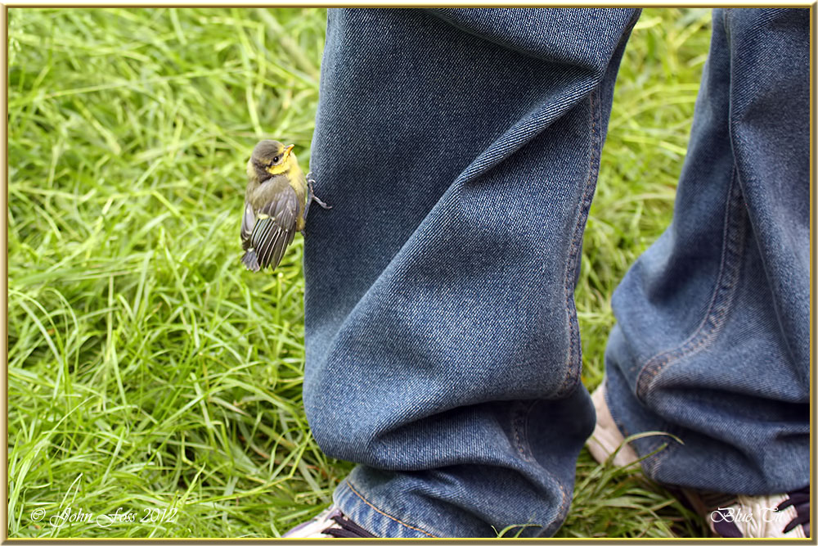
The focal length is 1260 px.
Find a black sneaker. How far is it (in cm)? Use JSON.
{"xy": [329, 527], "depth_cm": 88.4}
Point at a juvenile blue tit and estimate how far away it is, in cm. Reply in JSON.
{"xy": [274, 204], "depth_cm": 88.6}
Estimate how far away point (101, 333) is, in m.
1.058
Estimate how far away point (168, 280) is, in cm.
109.7
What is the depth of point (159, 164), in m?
1.227
